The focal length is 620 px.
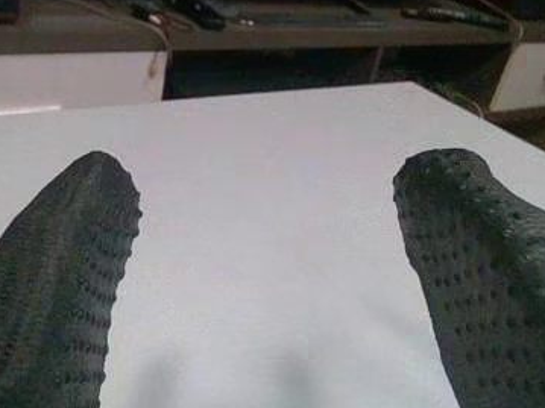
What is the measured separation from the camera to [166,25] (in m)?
1.042

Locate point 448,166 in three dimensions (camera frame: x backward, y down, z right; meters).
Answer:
(-0.093, -0.006, 0.026)

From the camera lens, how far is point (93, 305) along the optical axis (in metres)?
0.079

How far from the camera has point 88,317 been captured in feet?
0.250

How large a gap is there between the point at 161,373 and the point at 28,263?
0.229 meters

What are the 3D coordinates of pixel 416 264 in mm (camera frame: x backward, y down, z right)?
(-105, 10, 23)

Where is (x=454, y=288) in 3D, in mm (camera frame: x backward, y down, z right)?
(-88, 11, 25)

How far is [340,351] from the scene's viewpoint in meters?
0.325

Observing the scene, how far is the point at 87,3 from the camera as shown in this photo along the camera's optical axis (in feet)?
3.415

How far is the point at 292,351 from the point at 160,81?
32.96 inches

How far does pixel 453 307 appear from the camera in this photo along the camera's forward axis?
8.9cm

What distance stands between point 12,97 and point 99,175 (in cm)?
94.1

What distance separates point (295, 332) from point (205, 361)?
0.173 feet

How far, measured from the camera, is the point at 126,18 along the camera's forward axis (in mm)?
1024

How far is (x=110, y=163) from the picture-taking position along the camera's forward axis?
0.097 meters

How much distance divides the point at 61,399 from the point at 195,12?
3.647 feet

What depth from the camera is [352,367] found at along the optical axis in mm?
318
